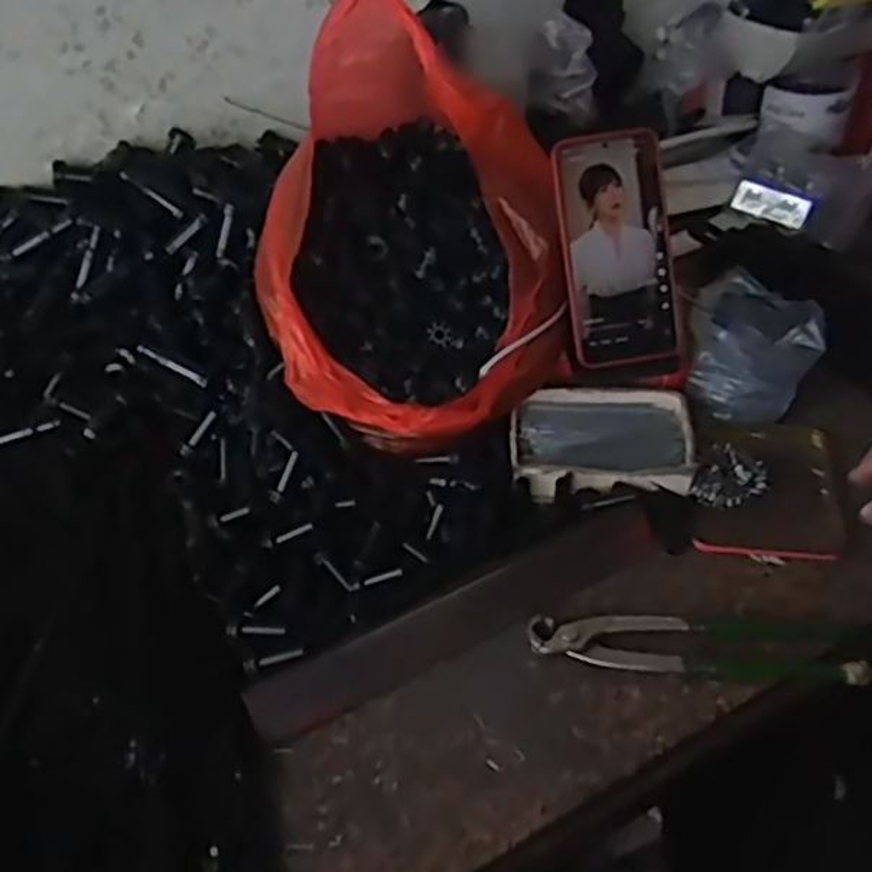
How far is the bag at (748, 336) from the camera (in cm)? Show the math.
Edges: (740, 267), (740, 424)
Real span across the view ≈ 12.2 cm
Apparent span = 424 − 267 = 157 px
Focal length ≈ 880 px
Depth = focal length × real span / apparent span = 880 × 12.2 / 157 = 68.4 cm
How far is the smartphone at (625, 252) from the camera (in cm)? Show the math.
Edges: (600, 132), (633, 373)
Real span across the view ≈ 17.6 cm
Apparent span = √((633 − 600)² + (373 − 132)²) = 243 px
Depth = focal length × real span / apparent span = 880 × 17.6 / 243 = 63.7 cm
